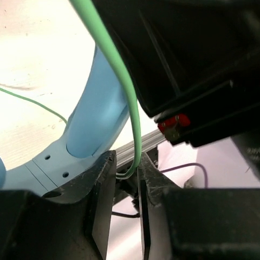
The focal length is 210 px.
- Along the line the hand is pointing, how far ahead of the fingertips does the headband at 95,114 lie?
- ~1.3 centimetres
- Would the gripper have to move left or right to meet the headband at 95,114?
- left
